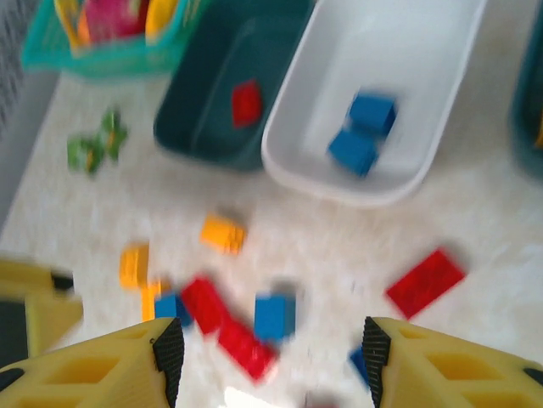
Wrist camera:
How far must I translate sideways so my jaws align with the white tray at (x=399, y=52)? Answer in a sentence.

Measured sideways from the fingers, the position of the white tray at (x=399, y=52) is 14.4 cm to the right.

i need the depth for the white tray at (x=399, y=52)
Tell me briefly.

The white tray at (x=399, y=52) sits 37.1 cm from the camera.

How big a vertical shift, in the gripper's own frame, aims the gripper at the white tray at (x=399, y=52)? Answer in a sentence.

The gripper-frame vertical offset from the gripper line to the white tray at (x=399, y=52) comes out to 6.8 cm up.

